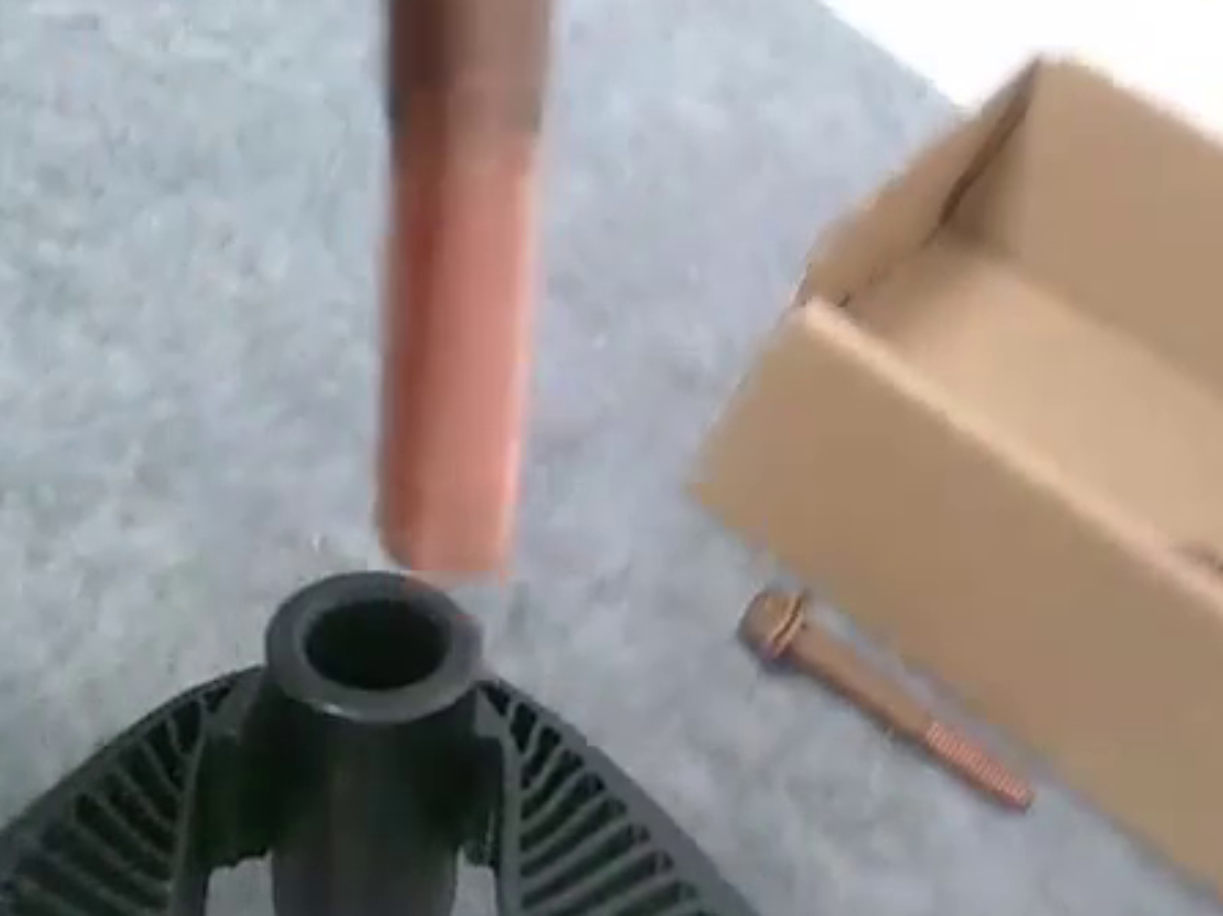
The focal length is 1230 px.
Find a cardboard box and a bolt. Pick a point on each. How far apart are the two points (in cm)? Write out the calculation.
Cardboard box: pixel (1018, 393), depth ≈ 38.2 cm
Bolt: pixel (780, 634), depth ≈ 28.9 cm
Offset in the image plane ≈ 11.7 cm
Depth offset = 38.2 - 28.9 = 9.3 cm
Distance = sqrt(offset in the image plane^2 + depth offset^2) = sqrt(11.7^2 + 9.3^2) = 14.9 cm
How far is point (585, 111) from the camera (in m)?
0.425
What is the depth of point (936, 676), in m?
0.306
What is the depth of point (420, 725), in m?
0.110
